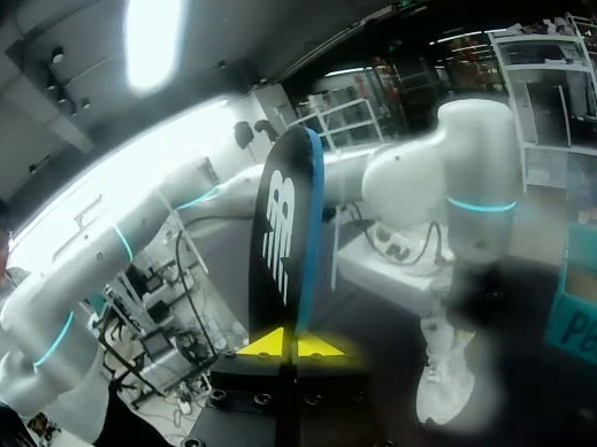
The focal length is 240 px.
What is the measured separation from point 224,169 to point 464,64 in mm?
4966

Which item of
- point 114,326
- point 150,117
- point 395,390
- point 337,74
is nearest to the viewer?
point 395,390

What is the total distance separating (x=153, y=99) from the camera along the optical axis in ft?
11.631

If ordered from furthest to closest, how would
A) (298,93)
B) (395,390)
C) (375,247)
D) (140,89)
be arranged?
(298,93) → (140,89) → (375,247) → (395,390)

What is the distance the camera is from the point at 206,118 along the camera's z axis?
4.177m

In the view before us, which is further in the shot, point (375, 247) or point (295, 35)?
point (295, 35)

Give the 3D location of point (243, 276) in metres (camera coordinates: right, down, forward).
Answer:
(-0.280, 0.266, 1.188)

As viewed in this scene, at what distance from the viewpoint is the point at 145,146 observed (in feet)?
11.789

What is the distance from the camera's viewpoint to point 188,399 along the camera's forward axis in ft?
4.423

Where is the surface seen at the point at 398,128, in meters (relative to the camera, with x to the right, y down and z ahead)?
(1.504, -1.455, 3.249)

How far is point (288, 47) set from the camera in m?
3.594

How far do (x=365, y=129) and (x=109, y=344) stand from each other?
533.8 centimetres

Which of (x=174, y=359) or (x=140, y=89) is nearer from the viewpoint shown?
(x=174, y=359)

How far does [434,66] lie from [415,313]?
510.2 cm

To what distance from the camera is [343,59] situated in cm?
403.8

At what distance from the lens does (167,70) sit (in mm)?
3033

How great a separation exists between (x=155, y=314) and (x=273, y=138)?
387.9cm

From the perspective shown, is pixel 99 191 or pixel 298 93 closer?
pixel 99 191

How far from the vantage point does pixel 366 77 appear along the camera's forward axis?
9.453 ft

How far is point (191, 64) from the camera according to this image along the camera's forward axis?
3.316 m

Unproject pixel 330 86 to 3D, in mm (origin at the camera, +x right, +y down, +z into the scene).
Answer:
(677, -2868, 4477)

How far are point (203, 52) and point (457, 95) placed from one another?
4.597 m

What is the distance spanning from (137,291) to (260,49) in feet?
15.519
